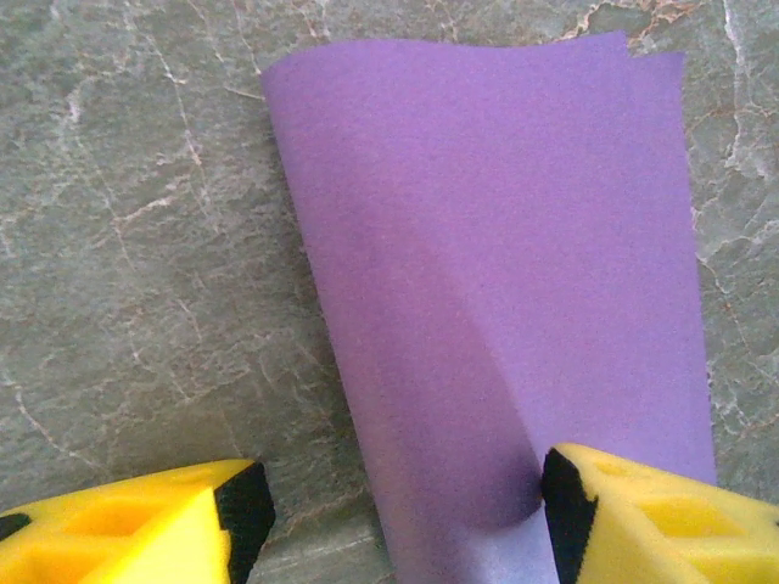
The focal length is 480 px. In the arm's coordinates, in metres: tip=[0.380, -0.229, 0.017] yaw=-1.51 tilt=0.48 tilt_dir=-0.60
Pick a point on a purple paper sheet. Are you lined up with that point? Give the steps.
Purple paper sheet: pixel (491, 197)
Where the gripper would land: (389, 470)
Gap right in the picture ≈ 0.022 m
Gap up in the picture ≈ 0.053 m
Picture right, in the arm's axes = (cos(yaw), sin(yaw)) = (cos(-1.51), sin(-1.51)) = (0.061, -0.998)
Picture up, in the arm's axes = (-sin(yaw), cos(yaw)) = (0.998, 0.061)
Move = gap right * picture right + gap up * picture up = 0.022 * (0.061, -0.998) + 0.053 * (0.998, 0.061) = (0.054, -0.019) m
Goal = tip + move = (0.380, -0.229) + (0.054, -0.019) = (0.434, -0.248) m
Length of the move = sqrt(0.054^2 + (-0.019)^2) = 0.057 m
Lined up (within 0.02 m)? 0.057 >= 0.02, so no
